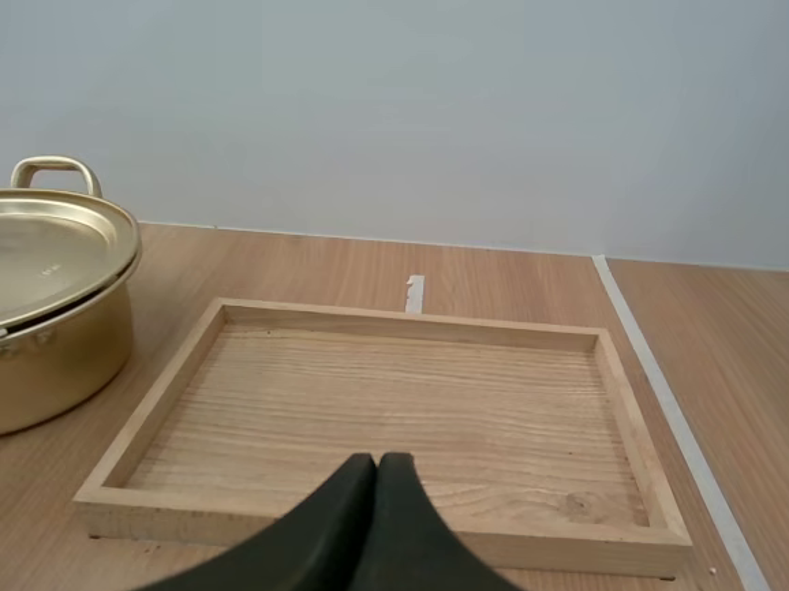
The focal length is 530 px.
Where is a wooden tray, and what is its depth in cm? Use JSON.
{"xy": [516, 416], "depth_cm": 30.1}
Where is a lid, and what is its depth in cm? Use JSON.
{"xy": [68, 242], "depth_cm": 29.7}
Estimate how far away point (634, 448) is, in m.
0.275
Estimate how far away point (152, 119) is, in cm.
42.4
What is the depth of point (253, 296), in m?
0.393
